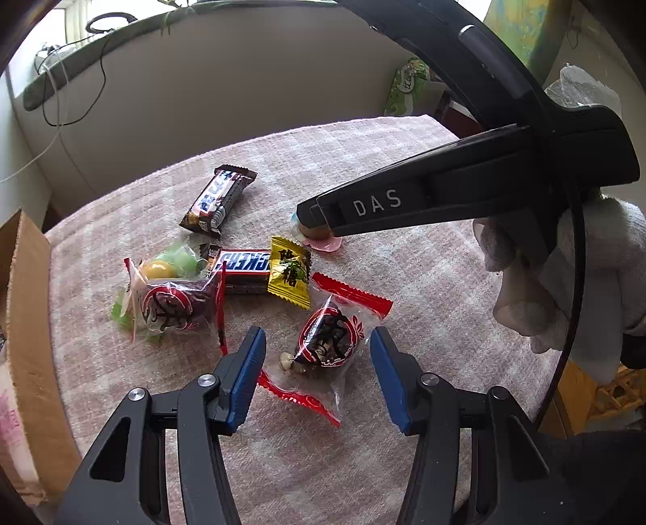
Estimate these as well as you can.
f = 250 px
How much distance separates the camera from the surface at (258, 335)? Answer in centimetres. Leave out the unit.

10.9

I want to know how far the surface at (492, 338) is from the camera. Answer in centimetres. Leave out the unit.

16.7

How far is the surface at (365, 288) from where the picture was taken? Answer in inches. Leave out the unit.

7.1

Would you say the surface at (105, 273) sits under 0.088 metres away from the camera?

No

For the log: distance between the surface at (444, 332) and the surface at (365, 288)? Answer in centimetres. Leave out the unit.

7.0

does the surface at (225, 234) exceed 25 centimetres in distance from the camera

No

